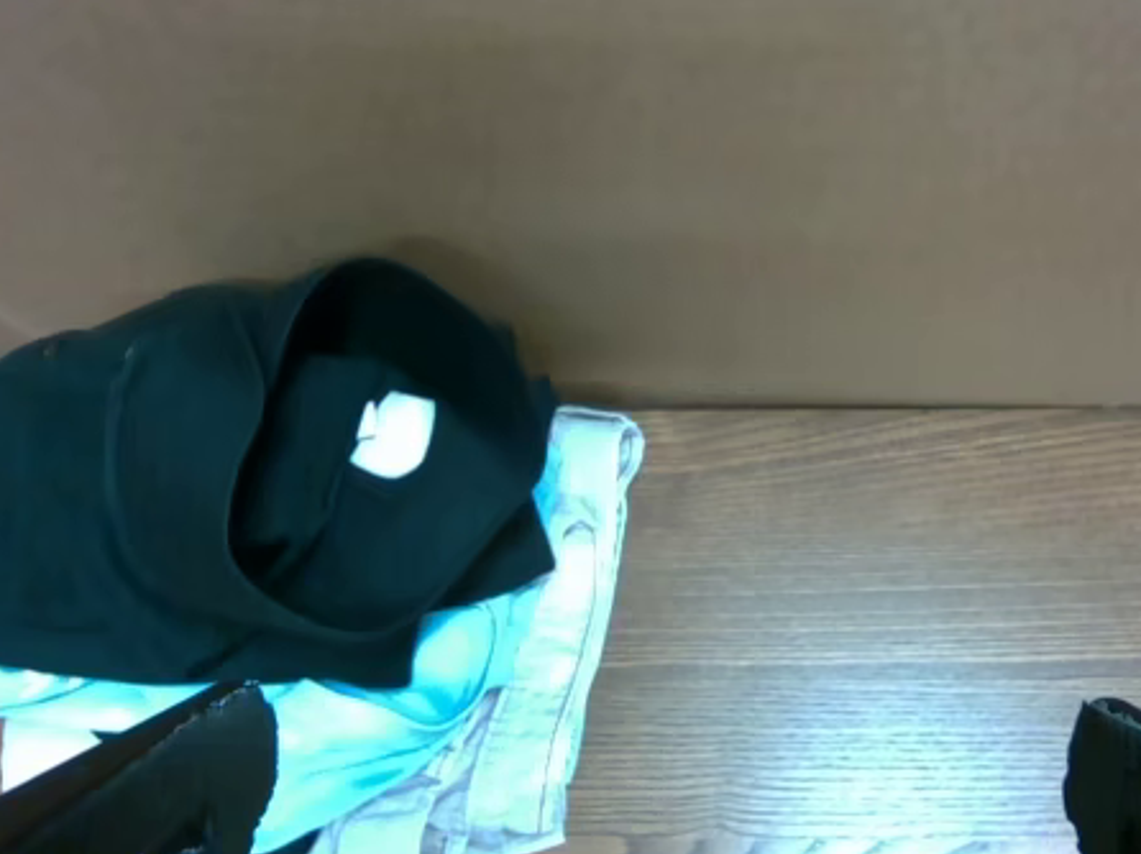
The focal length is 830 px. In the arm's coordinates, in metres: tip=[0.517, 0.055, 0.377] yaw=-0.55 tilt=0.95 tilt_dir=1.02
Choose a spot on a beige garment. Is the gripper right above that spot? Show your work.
Beige garment: at (579, 586)
Where the gripper would land: (671, 845)
Gap right in the picture ≈ -0.047 m
Gap up in the picture ≈ 0.112 m
Picture right, in the arm's axes = (cos(yaw), sin(yaw)) = (cos(-0.55), sin(-0.55)) = (0.853, -0.523)
Picture up, in the arm's axes = (-sin(yaw), cos(yaw)) = (0.523, 0.853)
Move = gap right × picture right + gap up × picture up = -0.047 × (0.853, -0.523) + 0.112 × (0.523, 0.853) = (0.018, 0.120) m
New position = tip + move = (0.517, 0.055) + (0.018, 0.120) = (0.535, 0.175) m
Length of the move = √(0.018² + 0.120²) = 0.121 m
Lined up (within 0.02 m)? 0.121 ≥ 0.02, so no
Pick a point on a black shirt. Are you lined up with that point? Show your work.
Black shirt: at (159, 484)
Where the gripper would land: (671, 845)
Gap right in the picture ≈ -0.168 m
Gap up in the picture ≈ 0.096 m
Picture right, in the arm's axes = (cos(yaw), sin(yaw)) = (cos(-0.55), sin(-0.55)) = (0.853, -0.523)
Picture up, in the arm's axes = (-sin(yaw), cos(yaw)) = (0.523, 0.853)
Move = gap right × picture right + gap up × picture up = -0.168 × (0.853, -0.523) + 0.096 × (0.523, 0.853) = (-0.093, 0.170) m
New position = tip + move = (0.517, 0.055) + (-0.093, 0.170) = (0.424, 0.225) m
Length of the move = √((-0.093)² + 0.170²) = 0.194 m
Lined up (within 0.02 m)? 0.194 ≥ 0.02, so no
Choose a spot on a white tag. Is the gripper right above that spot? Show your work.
White tag: at (390, 433)
Where the gripper would land: (671, 845)
Gap right in the picture ≈ -0.102 m
Gap up in the picture ≈ 0.125 m
Picture right, in the arm's axes = (cos(yaw), sin(yaw)) = (cos(-0.55), sin(-0.55)) = (0.853, -0.523)
Picture up, in the arm's axes = (-sin(yaw), cos(yaw)) = (0.523, 0.853)
Move = gap right × picture right + gap up × picture up = -0.102 × (0.853, -0.523) + 0.125 × (0.523, 0.853) = (-0.022, 0.160) m
New position = tip + move = (0.517, 0.055) + (-0.022, 0.160) = (0.495, 0.215) m
Length of the move = √((-0.022)² + 0.160²) = 0.162 m
Lined up (within 0.02 m)? 0.162 ≥ 0.02, so no
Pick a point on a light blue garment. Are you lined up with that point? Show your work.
Light blue garment: at (408, 701)
Where the gripper would land: (671, 845)
Gap right in the picture ≈ -0.102 m
Gap up in the picture ≈ 0.044 m
Picture right, in the arm's axes = (cos(yaw), sin(yaw)) = (cos(-0.55), sin(-0.55)) = (0.853, -0.523)
Picture up, in the arm's axes = (-sin(yaw), cos(yaw)) = (0.523, 0.853)
Move = gap right × picture right + gap up × picture up = -0.102 × (0.853, -0.523) + 0.044 × (0.523, 0.853) = (-0.064, 0.091) m
New position = tip + move = (0.517, 0.055) + (-0.064, 0.091) = (0.453, 0.146) m
Length of the move = √((-0.064)² + 0.091²) = 0.111 m
Lined up (within 0.02 m)? 0.111 ≥ 0.02, so no
